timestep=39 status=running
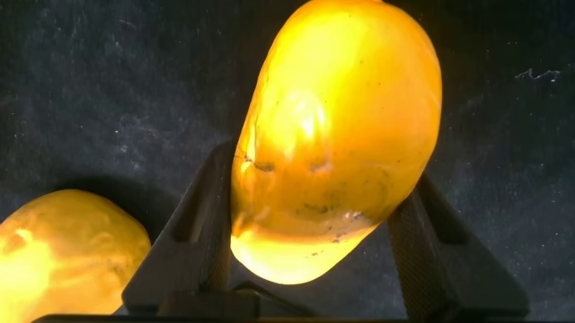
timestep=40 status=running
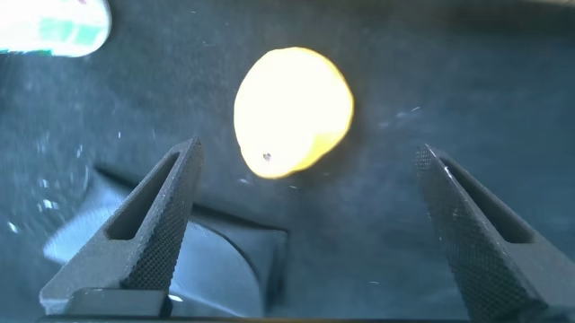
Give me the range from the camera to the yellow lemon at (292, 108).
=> Depth: 5.4 inches.
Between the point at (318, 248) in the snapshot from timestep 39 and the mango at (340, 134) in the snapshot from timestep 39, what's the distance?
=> approx 1.9 inches
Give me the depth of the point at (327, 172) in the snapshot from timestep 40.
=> The depth is 8.3 inches.
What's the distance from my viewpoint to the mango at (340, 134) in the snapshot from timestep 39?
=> It's roughly 3.1 inches from the lens.
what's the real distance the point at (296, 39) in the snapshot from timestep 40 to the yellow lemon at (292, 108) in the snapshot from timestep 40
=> roughly 2.8 inches
